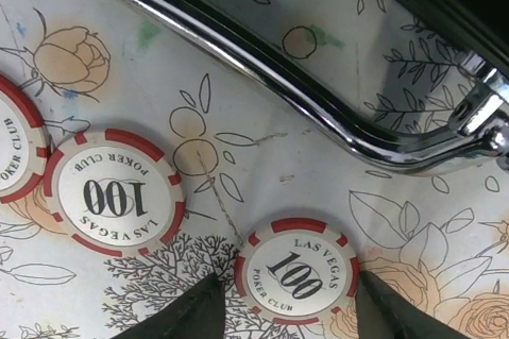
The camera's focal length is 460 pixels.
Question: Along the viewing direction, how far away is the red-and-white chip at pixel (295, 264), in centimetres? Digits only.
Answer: 14.7

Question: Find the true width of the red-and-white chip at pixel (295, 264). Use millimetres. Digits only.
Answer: 40

